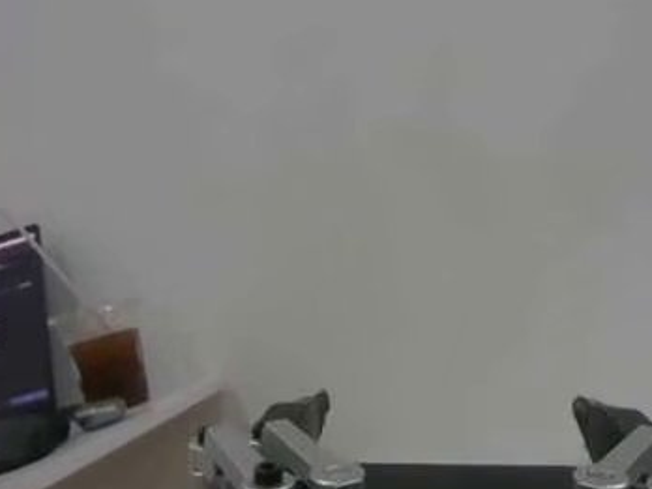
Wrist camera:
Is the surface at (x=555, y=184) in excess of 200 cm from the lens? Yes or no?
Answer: no
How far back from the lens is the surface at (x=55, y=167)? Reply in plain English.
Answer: Close to 92.8 cm.
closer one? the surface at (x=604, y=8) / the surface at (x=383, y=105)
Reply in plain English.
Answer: Going with the surface at (x=604, y=8).
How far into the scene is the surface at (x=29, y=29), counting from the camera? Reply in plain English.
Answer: Its depth is about 93.1 cm.
